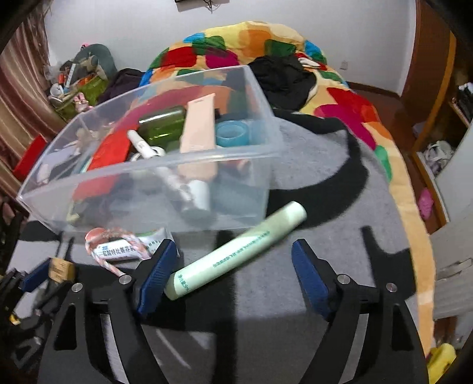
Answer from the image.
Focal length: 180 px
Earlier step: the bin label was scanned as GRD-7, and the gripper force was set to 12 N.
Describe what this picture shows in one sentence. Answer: Black gripper fingers are positioned around a pale green tube-like object on a dark striped cloth, next to a clear bin of assorted items, with a colourful patchwork cloth behind.
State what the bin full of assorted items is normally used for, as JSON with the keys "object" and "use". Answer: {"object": "bin", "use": "holding and storing items"}
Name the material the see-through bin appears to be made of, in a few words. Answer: Clear plastic
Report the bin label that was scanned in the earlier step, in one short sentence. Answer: The scanned bin label was GRD-7.
